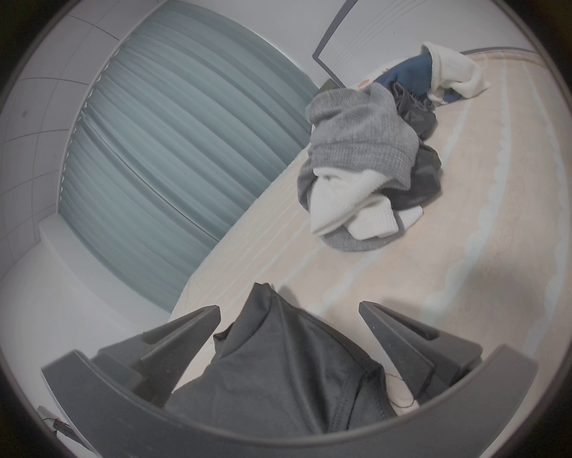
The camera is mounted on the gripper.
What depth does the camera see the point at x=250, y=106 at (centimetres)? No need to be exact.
105cm
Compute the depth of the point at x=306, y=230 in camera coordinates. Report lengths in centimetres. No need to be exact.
27cm
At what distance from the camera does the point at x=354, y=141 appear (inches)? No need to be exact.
4in
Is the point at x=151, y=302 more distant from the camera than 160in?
no
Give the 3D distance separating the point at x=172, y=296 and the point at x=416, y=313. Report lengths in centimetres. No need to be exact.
245cm
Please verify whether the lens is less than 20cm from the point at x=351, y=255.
yes
